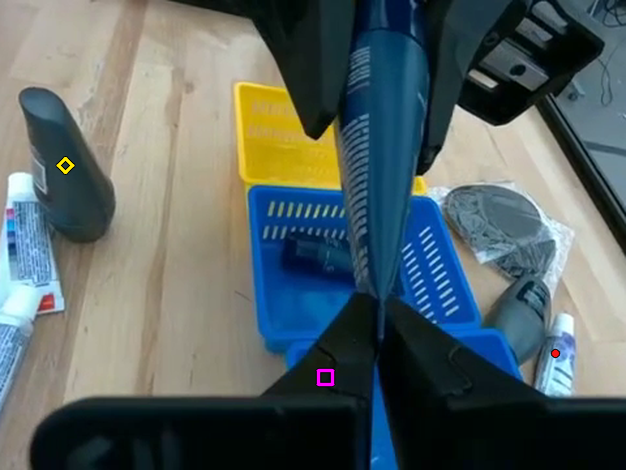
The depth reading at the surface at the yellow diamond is 9.3 inches.
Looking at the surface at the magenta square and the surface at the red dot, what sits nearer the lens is the surface at the magenta square.
